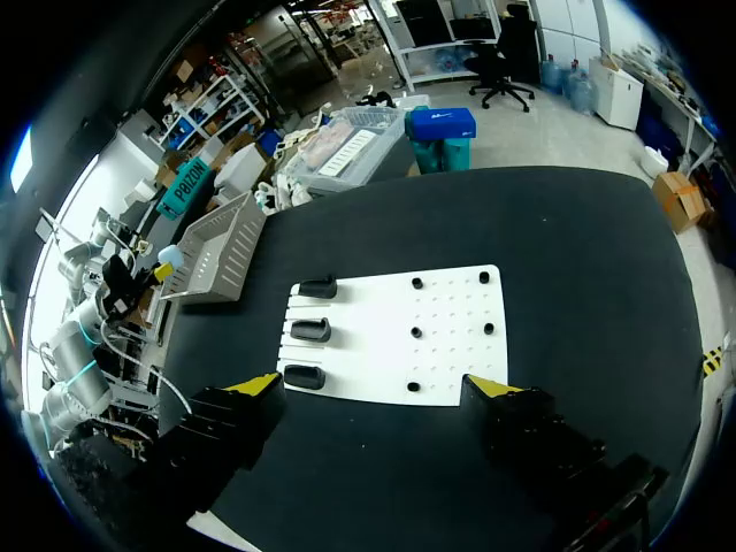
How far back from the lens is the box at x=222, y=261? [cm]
Its depth is about 39.0 centimetres.

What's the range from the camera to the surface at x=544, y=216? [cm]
Maybe 26.8 centimetres.

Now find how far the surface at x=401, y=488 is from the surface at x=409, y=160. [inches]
34.1 inches or so.

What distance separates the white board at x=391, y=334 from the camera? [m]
Roughly 0.280 metres from the viewpoint.

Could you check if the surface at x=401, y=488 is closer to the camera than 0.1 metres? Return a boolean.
false

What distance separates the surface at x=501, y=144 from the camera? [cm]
I'd estimate 132.1 centimetres.

